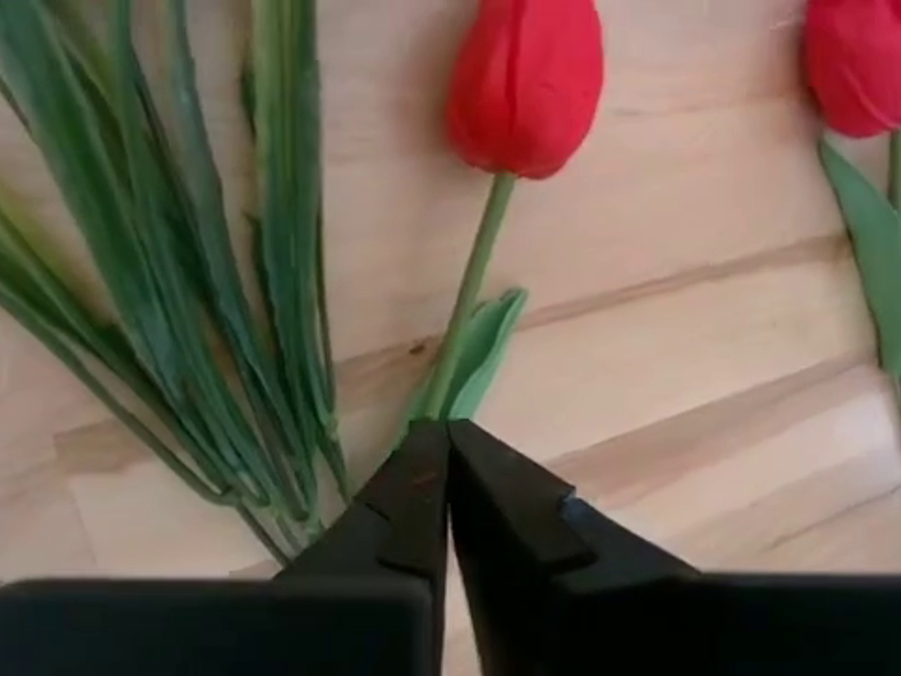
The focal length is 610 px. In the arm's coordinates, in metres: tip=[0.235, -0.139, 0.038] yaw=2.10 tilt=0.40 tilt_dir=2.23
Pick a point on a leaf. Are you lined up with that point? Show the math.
Leaf: pixel (873, 222)
Where the gripper would land: (342, 361)
Gap right in the picture ≈ 0.190 m
Gap up in the picture ≈ 0.029 m
Picture right, in the arm's axes = (cos(yaw), sin(yaw)) = (cos(2.10), sin(2.10)) = (-0.505, 0.863)
Picture up, in the arm's axes = (-sin(yaw), cos(yaw)) = (-0.863, -0.505)
Move = gap right × picture right + gap up × picture up = 0.190 × (-0.505, 0.863) + 0.029 × (-0.863, -0.505) = (-0.121, 0.149) m
Goal = tip + move = (0.235, -0.139) + (-0.121, 0.149) = (0.114, 0.010) m
Distance to move = √((-0.121)² + 0.149²) = 0.192 m
Lined up (within 0.02 m)? 0.192 ≥ 0.02, so no
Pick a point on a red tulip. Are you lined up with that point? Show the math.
Red tulip: pixel (526, 81)
Where the gripper would land: (342, 361)
Gap right in the picture ≈ 0.035 m
Gap up in the picture ≈ 0.066 m
Picture right, in the arm's axes = (cos(yaw), sin(yaw)) = (cos(2.10), sin(2.10)) = (-0.505, 0.863)
Picture up, in the arm's axes = (-sin(yaw), cos(yaw)) = (-0.863, -0.505)
Move = gap right × picture right + gap up × picture up = 0.035 × (-0.505, 0.863) + 0.066 × (-0.863, -0.505) = (-0.075, -0.003) m
Goal = tip + move = (0.235, -0.139) + (-0.075, -0.003) = (0.160, -0.142) m
Distance to move = √((-0.075)² + (-0.003)²) = 0.075 m
Lined up (within 0.02 m)? 0.075 ≥ 0.02, so no
